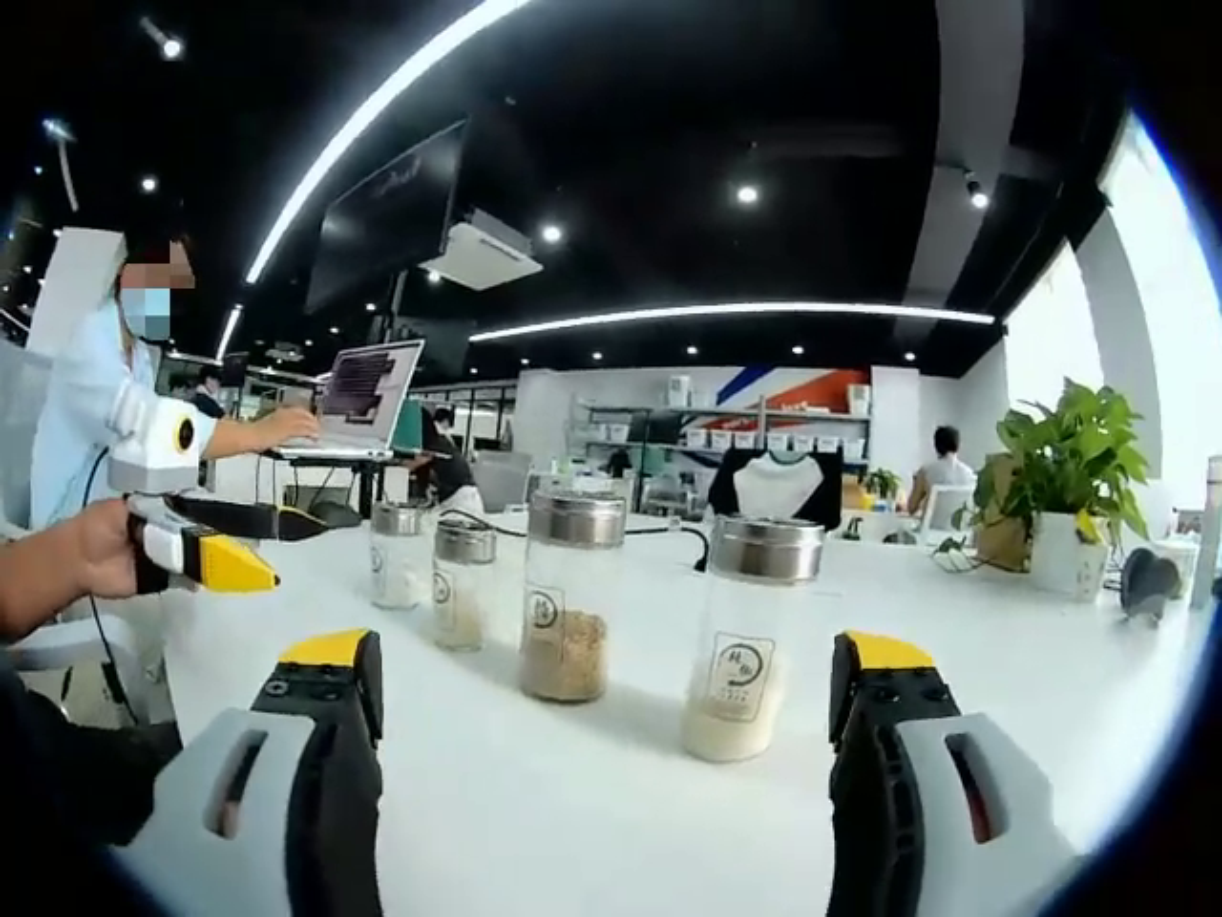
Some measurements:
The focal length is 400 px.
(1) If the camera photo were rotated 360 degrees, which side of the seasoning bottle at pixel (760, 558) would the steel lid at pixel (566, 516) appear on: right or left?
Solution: Left.
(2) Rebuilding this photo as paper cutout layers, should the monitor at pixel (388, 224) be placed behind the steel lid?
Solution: Yes.
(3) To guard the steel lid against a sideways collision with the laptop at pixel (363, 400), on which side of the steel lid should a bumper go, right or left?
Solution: Left.
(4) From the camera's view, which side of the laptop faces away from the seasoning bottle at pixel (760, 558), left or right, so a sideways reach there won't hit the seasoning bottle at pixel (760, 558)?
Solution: Left.
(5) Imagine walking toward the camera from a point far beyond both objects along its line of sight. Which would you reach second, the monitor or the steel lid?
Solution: The steel lid.
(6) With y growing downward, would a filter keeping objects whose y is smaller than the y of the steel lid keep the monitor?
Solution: Yes.
